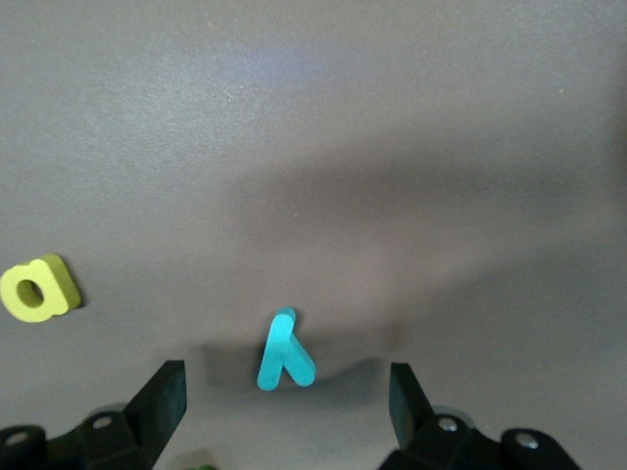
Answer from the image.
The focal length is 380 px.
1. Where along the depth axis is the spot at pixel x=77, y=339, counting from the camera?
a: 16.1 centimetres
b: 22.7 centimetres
a
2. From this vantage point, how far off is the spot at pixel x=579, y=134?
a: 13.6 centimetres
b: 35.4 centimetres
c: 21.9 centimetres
a
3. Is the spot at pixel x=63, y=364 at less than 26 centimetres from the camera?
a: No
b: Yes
b
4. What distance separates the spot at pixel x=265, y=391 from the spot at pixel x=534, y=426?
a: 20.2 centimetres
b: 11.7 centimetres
b
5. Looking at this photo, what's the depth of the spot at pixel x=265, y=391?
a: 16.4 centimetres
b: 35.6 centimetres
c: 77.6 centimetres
a
